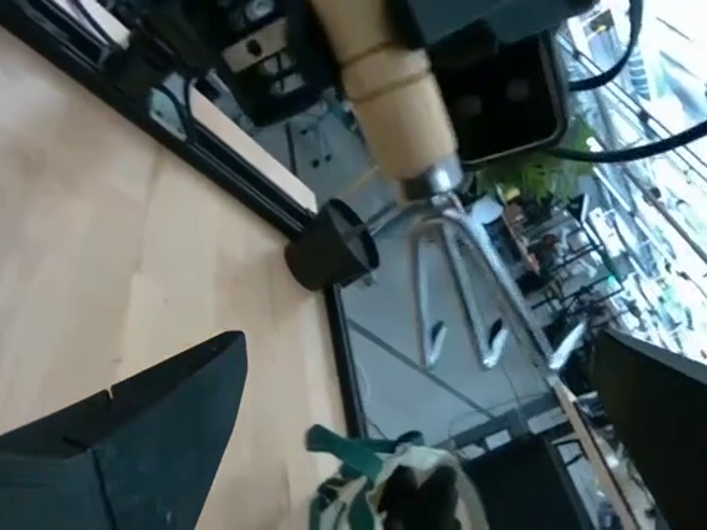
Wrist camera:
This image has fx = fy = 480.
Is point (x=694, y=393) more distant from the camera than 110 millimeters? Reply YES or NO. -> NO
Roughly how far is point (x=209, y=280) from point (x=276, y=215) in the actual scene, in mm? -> about 200 millimeters
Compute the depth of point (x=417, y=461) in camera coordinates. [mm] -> about 412 millimeters
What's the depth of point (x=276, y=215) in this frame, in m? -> about 0.695 meters
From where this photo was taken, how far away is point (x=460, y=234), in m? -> about 0.109 meters
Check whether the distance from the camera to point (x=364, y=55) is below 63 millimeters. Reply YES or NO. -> NO
